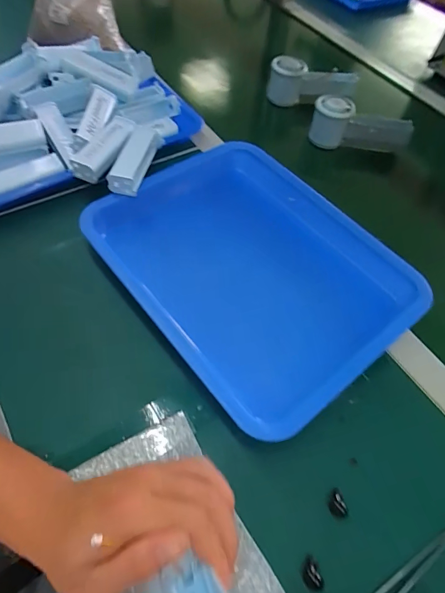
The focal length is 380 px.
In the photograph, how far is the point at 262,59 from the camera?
3.372 ft

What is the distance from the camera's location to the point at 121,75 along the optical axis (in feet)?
1.768

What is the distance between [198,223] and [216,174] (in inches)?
2.92

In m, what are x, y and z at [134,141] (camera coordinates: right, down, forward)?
(-0.109, -0.192, 0.470)

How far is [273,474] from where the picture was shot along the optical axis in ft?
1.062

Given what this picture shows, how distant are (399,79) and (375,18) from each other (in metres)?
0.368

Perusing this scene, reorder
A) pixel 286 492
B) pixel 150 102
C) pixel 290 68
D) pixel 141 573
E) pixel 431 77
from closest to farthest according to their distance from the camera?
pixel 141 573 → pixel 286 492 → pixel 150 102 → pixel 290 68 → pixel 431 77

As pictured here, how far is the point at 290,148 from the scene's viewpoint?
0.723 m

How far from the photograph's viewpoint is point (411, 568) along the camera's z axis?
0.945ft

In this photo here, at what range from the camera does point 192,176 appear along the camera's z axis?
0.488 metres

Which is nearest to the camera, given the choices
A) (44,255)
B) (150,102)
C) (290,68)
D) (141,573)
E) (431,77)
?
(141,573)

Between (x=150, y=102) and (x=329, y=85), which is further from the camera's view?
(x=329, y=85)

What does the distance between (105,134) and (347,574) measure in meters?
0.514

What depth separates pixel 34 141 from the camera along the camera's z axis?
18.88 inches

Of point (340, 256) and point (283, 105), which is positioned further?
point (283, 105)

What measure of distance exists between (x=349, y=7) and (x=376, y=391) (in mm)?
1055

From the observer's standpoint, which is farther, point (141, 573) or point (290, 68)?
point (290, 68)

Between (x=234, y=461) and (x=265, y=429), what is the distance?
0.144 feet

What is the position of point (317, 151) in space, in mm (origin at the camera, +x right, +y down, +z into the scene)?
(157, -238, 622)

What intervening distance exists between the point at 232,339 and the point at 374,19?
3.379ft

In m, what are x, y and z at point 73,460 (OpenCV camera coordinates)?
(-0.125, 0.138, 0.317)

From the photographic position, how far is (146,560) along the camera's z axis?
0.698 feet

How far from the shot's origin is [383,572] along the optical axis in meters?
0.286
